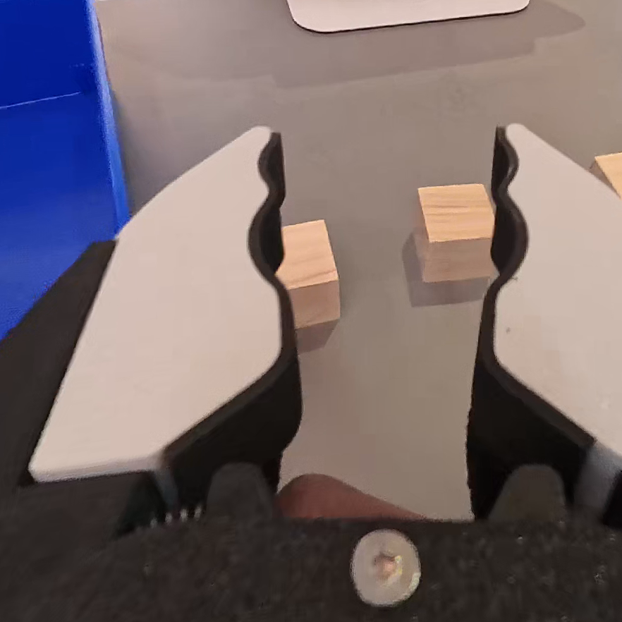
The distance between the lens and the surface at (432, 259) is 11.8 inches.
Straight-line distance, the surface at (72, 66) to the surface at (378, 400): 12.3 inches.
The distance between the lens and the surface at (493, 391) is 2.9 inches.
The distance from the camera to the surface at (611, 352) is 2.8 inches.
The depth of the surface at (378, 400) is 11.4 inches.
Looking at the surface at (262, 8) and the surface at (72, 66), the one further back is the surface at (262, 8).
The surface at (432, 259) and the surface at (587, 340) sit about 9.1 inches from each other.
